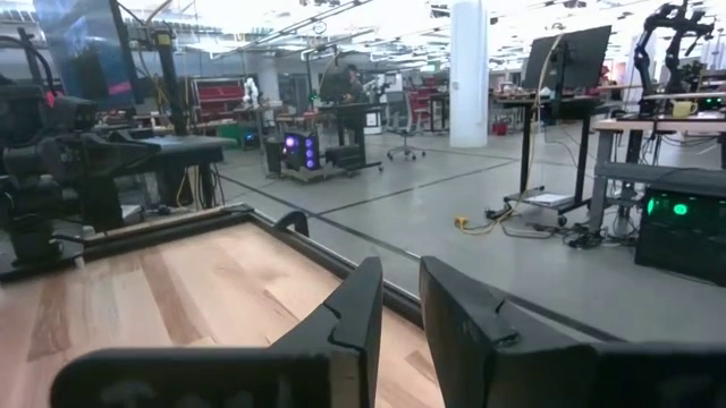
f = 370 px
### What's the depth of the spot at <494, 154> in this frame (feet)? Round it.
17 feet

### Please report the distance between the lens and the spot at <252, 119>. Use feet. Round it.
17 feet

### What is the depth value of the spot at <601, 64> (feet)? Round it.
9 feet

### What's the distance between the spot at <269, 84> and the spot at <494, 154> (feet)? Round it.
11 feet

